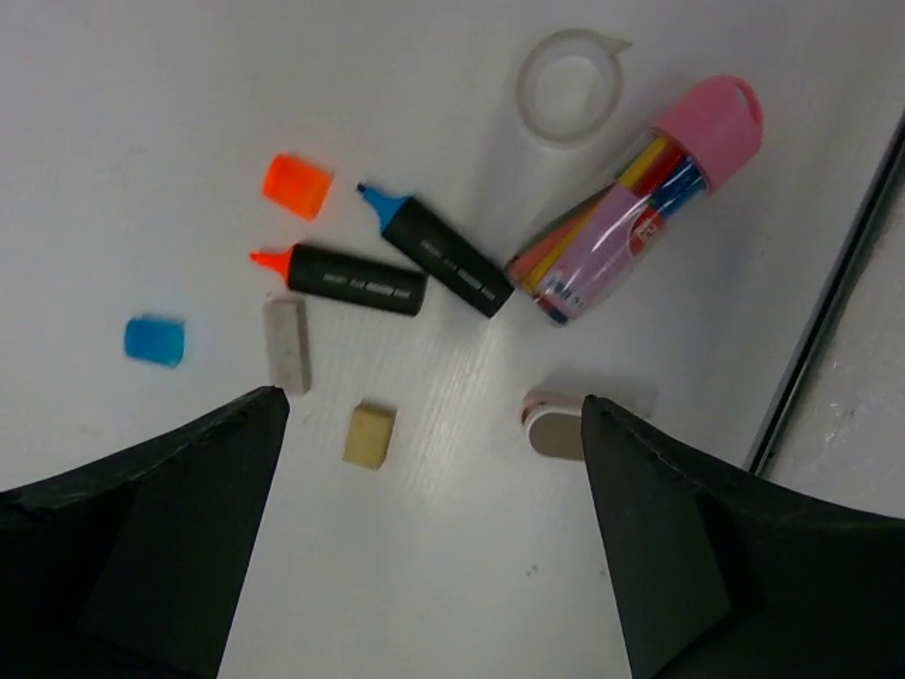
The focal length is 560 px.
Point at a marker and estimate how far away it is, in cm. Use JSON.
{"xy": [419, 234], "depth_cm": 28.7}
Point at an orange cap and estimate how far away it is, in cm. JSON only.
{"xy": [297, 184], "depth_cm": 30.0}
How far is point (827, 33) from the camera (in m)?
0.254
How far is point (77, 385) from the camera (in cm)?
35.4
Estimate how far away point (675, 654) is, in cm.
8.8
